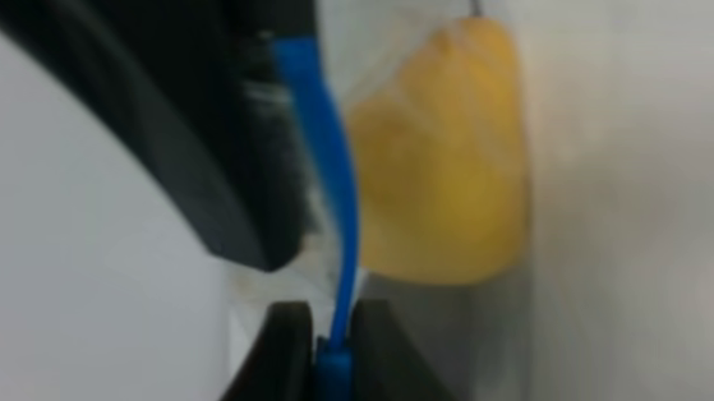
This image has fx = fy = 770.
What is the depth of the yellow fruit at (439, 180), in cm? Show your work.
Physical size ~ 7.8 cm
Edges: (427, 42), (449, 284)
Apparent size = sqrt((449 - 427)**2 + (284 - 42)**2) = 243 px
Distance from the camera = focal length * physical size / apparent size = 770 * 7.8 / 243 = 24.7 cm
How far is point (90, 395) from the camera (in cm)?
55.6
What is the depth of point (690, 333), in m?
0.221
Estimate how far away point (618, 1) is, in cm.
23.2
